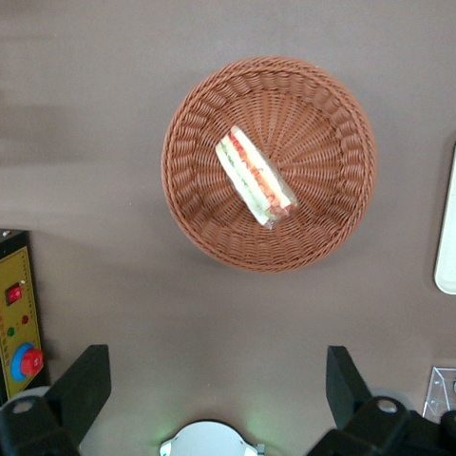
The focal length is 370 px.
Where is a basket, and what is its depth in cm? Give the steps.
Pixel: (332, 113)
Opposite edges: (268, 57), (268, 272)
Size in the image = 272 − 57 = 215 px
Actual size ≈ 29.1 cm
Depth = focal length × actual size / size in the image = 370 × 29.1 / 215 = 50.1 cm
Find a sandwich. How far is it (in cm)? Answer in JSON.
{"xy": [256, 178], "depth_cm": 46.7}
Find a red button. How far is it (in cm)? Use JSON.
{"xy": [14, 294], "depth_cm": 56.5}
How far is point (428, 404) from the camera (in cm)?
66.7
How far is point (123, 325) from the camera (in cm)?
64.4
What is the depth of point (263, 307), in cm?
62.4
